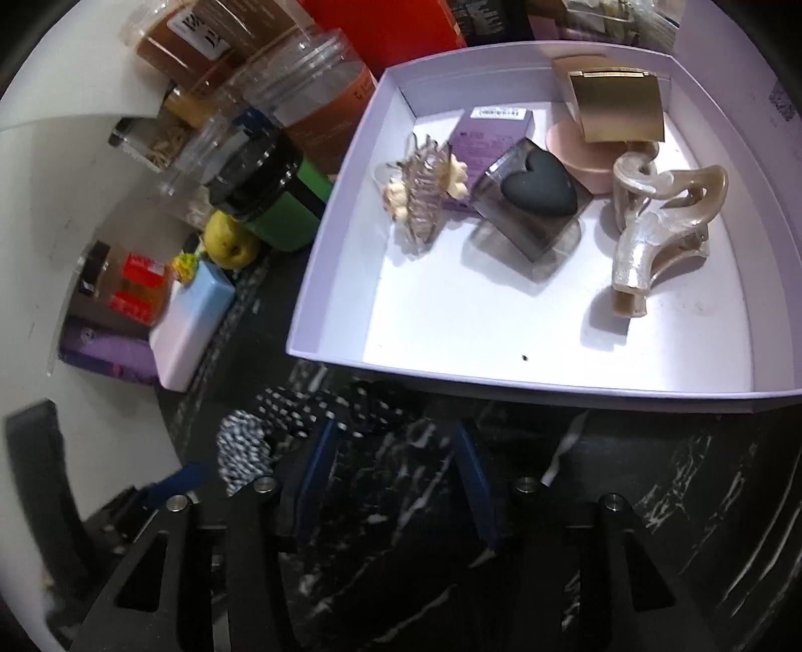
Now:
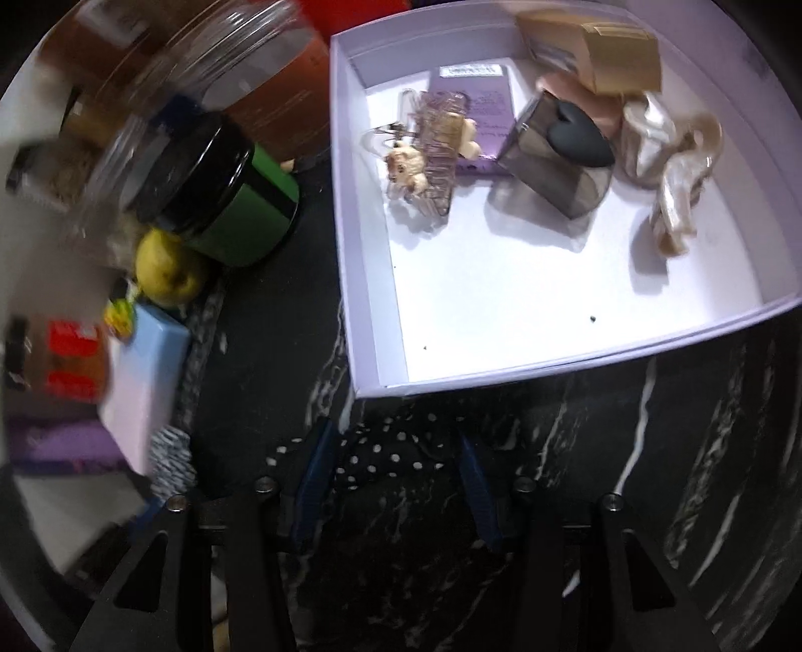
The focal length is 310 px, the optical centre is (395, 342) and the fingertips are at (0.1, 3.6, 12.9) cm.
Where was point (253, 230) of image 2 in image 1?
[293, 226]
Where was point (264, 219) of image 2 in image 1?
[302, 220]
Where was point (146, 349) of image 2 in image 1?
[197, 295]
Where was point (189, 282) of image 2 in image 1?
[242, 253]
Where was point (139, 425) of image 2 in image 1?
[176, 351]
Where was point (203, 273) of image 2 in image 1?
[255, 249]
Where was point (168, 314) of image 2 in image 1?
[223, 272]
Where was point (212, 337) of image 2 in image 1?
[250, 299]
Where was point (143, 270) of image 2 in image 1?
[208, 236]
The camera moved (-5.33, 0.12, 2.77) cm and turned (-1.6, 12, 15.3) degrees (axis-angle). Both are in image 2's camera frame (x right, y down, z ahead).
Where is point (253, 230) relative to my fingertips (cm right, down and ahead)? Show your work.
In image 1: (293, 226)
Lens distortion: large, but it has little effect on this depth
Without the rotation = (293, 226) rotated by (1.6, -12, -15.3) degrees = (181, 247)
Parallax in x = 181 − 253 = -72 px
Pixels from centre = 181 − 395 = -214 px
Depth = (focal length × move right − pixels from centre × move ahead) ÷ parallax = (310 × (-5.33) − (-214) × 2.77) ÷ (-72) = (-1652.3 − (-592.78)) ÷ (-72) = -1059.52 ÷ (-72) = 14.7 cm
Right of the camera ≈ -7.7 cm
Down from the camera ≈ -6.0 cm
Offset = (right, down, depth) − fingertips = (-7.7, -6.0, 14.7) − (0.1, 3.6, 12.9) = (-7.8, -9.6, 1.8) cm
Would closing now pinch that exact spot? no
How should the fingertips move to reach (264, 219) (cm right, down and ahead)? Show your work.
In image 1: (302, 220)
Lens distortion: large, but it has little effect on this depth
Without the rotation = (302, 220) rotated by (1.6, -12, -15.3) degrees = (189, 238)
Parallax in x = 189 − 264 = -75 px
Pixels from centre = 189 − 395 = -206 px
Depth = (focal length × move right − pixels from centre × move ahead) ÷ parallax = (310 × (-5.33) − (-206) × 2.77) ÷ (-75) = (-1652.3 − (-570.62)) ÷ (-75) = -1081.68 ÷ (-75) = 14.4 cm
Right of the camera ≈ -6.9 cm
Down from the camera ≈ -6.5 cm
Offset = (right, down, depth) − fingertips = (-6.9, -6.5, 14.4) − (0.1, 3.6, 12.9) = (-7.0, -10.1, 1.5) cm
Would closing now pinch that exact spot? no
